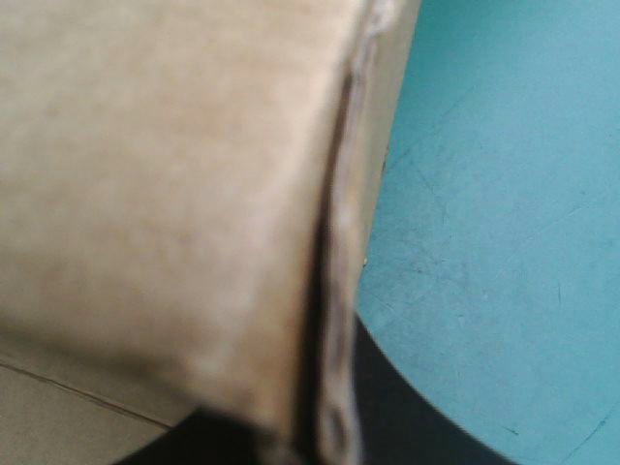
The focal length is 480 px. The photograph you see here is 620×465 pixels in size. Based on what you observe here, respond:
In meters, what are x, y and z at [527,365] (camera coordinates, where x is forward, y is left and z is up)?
(0.205, -0.093, -0.066)

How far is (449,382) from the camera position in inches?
8.04

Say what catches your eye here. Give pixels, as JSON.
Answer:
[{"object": "board", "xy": [166, 194]}]

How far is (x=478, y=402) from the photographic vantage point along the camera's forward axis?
0.20 metres

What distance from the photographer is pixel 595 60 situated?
0.851ft

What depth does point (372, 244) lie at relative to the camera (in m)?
0.23

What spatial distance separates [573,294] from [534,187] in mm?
53

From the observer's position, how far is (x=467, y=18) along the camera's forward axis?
0.27 meters

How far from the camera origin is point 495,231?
8.97 inches

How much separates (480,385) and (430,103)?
141mm

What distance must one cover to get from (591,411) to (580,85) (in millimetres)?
161

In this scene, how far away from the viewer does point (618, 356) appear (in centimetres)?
20.5

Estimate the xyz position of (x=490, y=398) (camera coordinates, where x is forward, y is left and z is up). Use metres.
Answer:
(0.201, -0.076, -0.079)

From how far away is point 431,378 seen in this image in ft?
0.67

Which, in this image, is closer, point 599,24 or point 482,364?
point 482,364

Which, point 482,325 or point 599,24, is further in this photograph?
point 599,24

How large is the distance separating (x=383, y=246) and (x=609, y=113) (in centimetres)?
13.7
